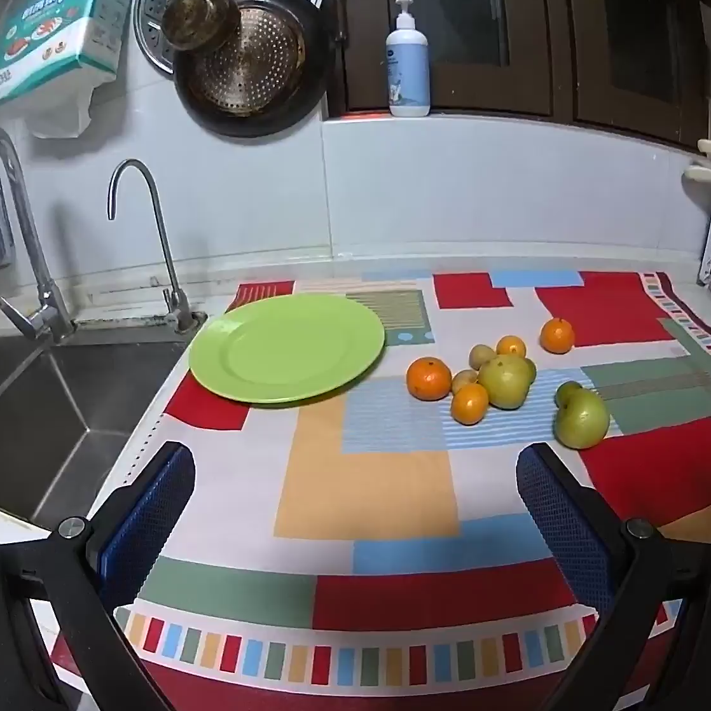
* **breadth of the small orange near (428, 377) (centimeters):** 4.1
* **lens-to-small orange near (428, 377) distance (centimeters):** 34.3
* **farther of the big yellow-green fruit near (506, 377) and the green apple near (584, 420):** big yellow-green fruit
